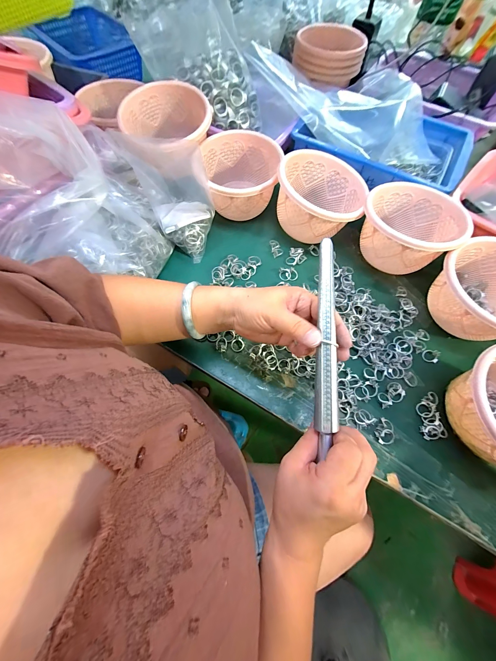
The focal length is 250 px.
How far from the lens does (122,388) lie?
0.607 ft

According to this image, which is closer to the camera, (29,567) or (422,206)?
(29,567)

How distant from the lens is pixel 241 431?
964mm

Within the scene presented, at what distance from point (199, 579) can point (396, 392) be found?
0.303 meters

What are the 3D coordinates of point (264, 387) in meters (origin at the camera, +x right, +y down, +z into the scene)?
(0.022, 0.079, 0.344)

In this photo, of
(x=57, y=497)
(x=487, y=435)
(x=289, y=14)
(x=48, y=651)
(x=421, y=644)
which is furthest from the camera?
(x=421, y=644)

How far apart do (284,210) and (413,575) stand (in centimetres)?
112.3

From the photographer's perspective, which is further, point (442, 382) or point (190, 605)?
point (442, 382)

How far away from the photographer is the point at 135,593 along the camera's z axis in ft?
0.428

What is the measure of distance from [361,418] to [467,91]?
803 millimetres

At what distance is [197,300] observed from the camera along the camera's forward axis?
27.9cm

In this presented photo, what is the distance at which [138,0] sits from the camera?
751mm

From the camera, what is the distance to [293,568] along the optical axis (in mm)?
217

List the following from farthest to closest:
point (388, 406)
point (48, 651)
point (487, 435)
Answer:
point (388, 406) → point (487, 435) → point (48, 651)

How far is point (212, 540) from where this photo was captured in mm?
171

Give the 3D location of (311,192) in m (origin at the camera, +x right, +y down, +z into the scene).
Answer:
(0.120, -0.260, 0.468)

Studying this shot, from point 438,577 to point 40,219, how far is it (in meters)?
1.518

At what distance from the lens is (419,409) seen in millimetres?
336

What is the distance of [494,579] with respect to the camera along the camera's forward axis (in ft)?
2.397

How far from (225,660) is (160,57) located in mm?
1163

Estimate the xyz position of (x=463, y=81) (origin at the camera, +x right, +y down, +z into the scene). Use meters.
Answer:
(0.495, -0.573, 0.574)

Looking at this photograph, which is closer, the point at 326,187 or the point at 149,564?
the point at 149,564

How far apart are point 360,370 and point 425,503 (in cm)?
16.7
